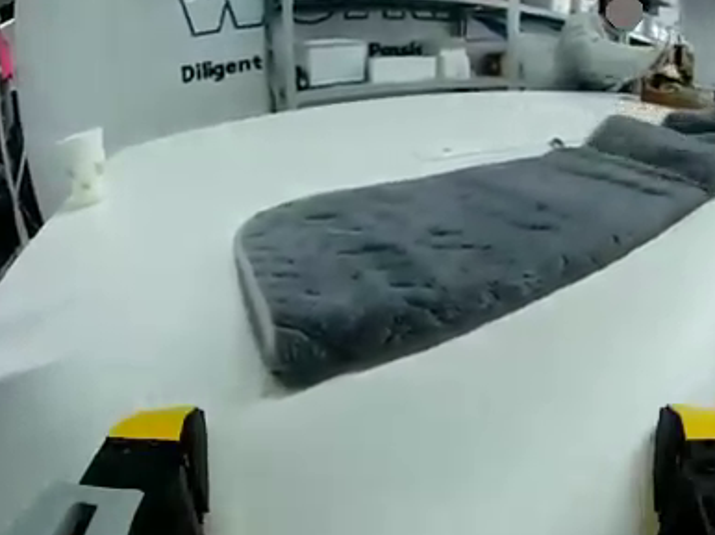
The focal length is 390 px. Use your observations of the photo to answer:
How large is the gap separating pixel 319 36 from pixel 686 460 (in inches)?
108.49

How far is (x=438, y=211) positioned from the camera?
243 mm

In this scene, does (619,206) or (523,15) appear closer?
(619,206)

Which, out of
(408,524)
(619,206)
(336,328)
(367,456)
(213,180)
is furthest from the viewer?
(213,180)

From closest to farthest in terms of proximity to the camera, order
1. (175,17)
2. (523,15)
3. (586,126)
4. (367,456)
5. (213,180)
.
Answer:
(367,456) < (213,180) < (586,126) < (175,17) < (523,15)

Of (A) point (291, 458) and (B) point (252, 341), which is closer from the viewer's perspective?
(A) point (291, 458)

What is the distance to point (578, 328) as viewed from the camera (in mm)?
149

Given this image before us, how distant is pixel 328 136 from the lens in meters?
0.552

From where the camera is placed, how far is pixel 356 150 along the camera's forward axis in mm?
456

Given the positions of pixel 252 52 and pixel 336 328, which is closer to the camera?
pixel 336 328

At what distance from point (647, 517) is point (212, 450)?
13.7 centimetres

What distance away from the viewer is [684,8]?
10.385 feet

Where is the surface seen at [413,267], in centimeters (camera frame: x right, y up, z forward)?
(2.7, 0.0, 18.6)

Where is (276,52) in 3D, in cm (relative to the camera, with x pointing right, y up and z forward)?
(-56.2, 133.2, 219.1)

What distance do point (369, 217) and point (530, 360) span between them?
0.139m

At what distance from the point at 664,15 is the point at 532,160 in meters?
5.398

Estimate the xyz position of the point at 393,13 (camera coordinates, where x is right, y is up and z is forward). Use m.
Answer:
(0.190, 1.813, 2.392)

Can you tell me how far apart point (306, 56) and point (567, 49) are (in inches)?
55.69

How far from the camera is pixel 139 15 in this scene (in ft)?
5.779

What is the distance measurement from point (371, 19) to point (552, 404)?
286.1cm

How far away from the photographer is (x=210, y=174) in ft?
1.404

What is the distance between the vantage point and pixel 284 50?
1738mm

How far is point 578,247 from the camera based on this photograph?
7.50 inches
